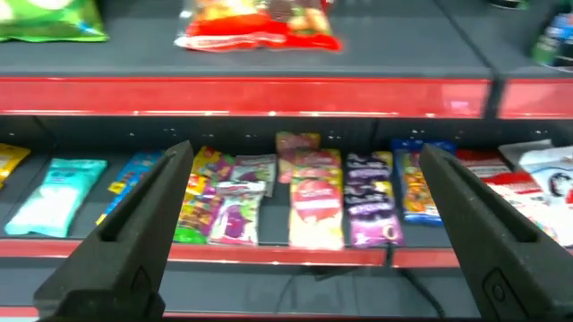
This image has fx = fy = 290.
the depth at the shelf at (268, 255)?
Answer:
632 millimeters
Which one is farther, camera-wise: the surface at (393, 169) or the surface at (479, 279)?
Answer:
The surface at (393, 169)
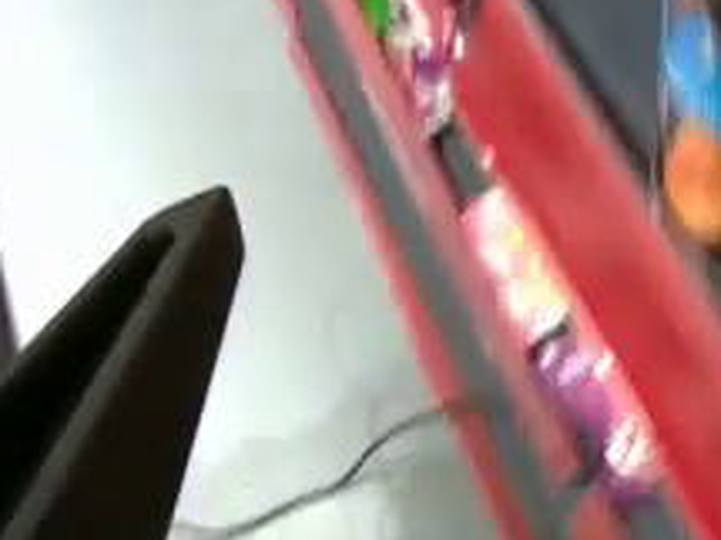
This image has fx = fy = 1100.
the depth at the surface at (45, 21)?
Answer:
1743 millimeters
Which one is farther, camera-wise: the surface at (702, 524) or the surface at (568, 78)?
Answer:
The surface at (568, 78)
